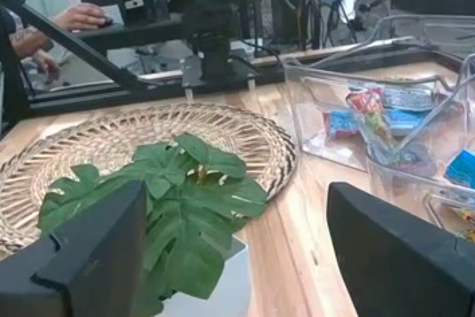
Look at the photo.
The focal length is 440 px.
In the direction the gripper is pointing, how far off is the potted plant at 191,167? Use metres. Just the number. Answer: 0.127
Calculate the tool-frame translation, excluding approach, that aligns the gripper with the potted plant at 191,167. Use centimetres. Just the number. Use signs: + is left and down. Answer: [+1.5, +5.5]
